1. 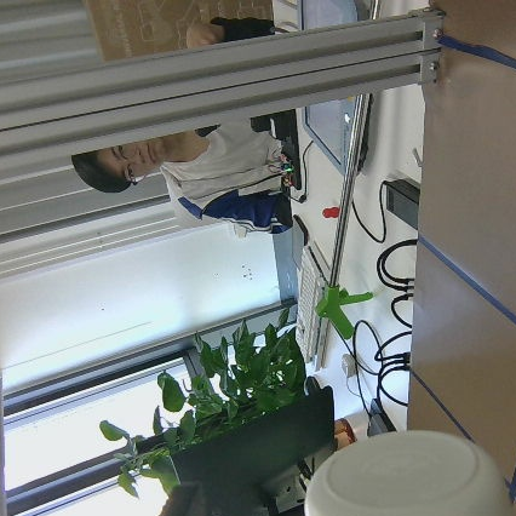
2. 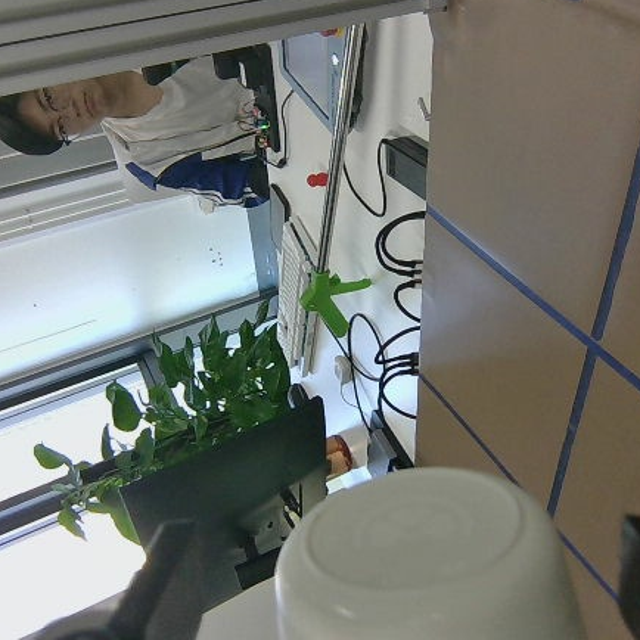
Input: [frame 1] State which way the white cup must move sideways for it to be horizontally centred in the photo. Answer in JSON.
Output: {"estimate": "left"}
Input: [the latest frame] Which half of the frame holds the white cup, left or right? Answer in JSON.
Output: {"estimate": "right"}
